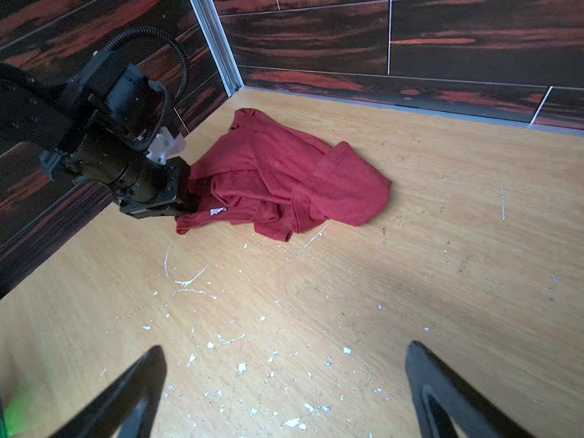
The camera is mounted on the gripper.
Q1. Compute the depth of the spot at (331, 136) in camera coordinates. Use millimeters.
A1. approximately 462 millimeters

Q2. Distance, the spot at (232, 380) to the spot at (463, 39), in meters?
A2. approximately 0.52 meters

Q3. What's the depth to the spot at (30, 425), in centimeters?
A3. approximately 29 centimeters

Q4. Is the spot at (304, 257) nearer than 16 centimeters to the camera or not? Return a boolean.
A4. false

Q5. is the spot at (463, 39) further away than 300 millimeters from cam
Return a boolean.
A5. true

